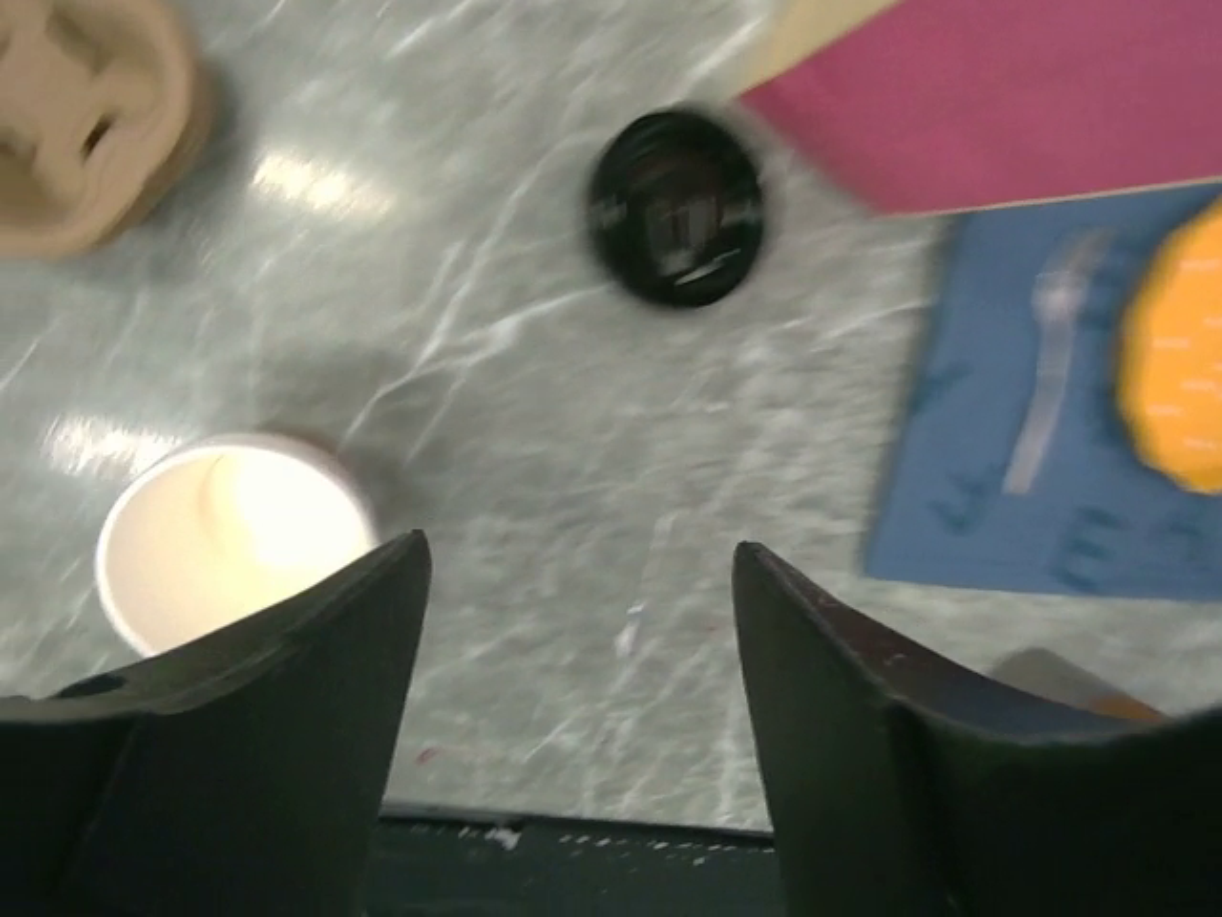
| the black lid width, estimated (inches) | 3.3 |
